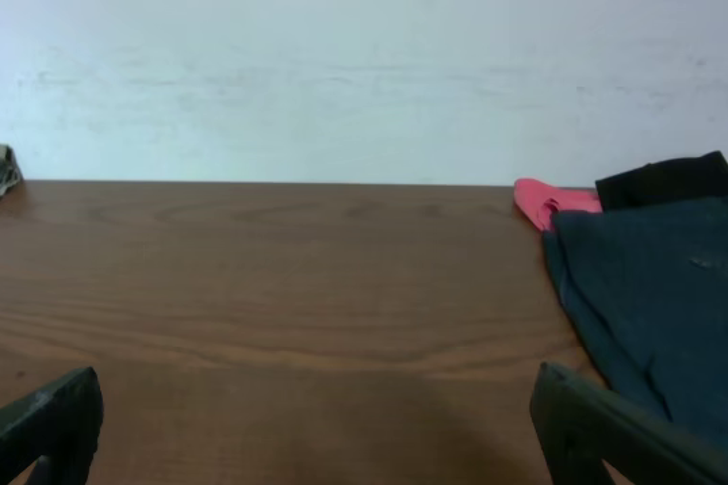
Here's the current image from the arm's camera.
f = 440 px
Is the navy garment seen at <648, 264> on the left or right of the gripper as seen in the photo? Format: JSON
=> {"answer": "right"}
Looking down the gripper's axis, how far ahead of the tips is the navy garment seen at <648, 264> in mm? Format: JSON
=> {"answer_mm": 258}
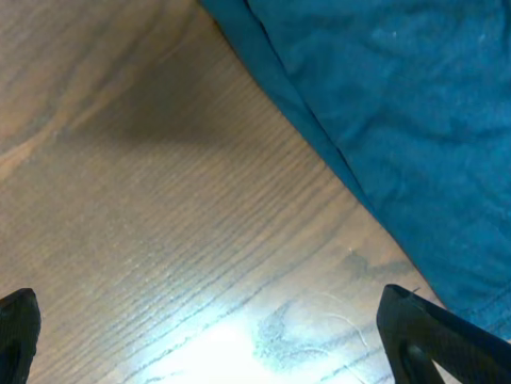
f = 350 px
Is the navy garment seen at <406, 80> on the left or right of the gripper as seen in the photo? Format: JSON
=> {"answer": "right"}
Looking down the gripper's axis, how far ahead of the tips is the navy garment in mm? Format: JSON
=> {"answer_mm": 168}
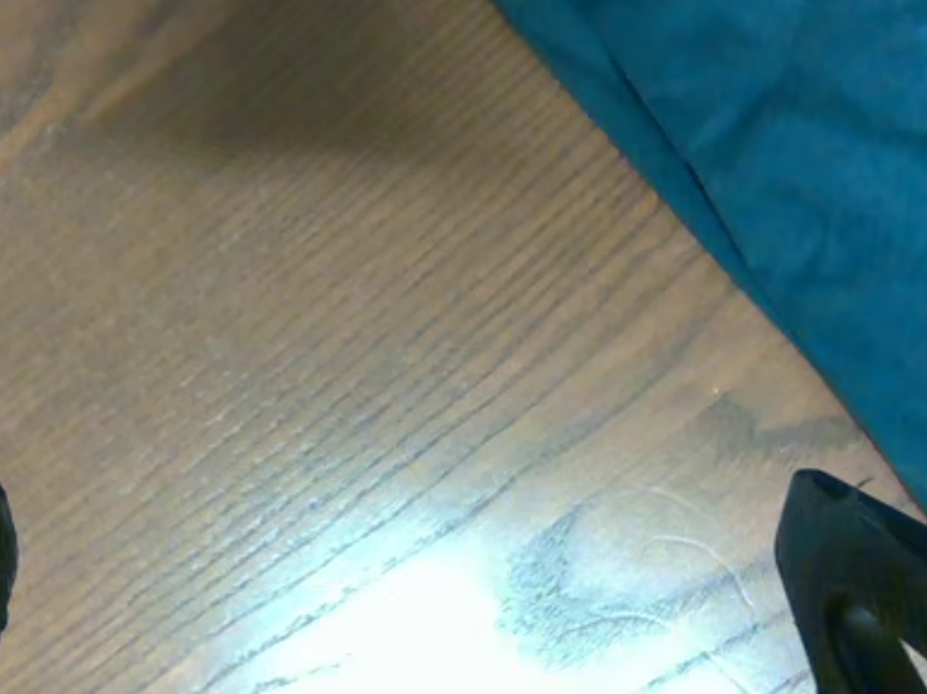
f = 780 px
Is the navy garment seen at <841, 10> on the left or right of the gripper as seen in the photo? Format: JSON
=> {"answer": "right"}
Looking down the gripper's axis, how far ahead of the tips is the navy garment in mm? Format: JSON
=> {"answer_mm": 168}
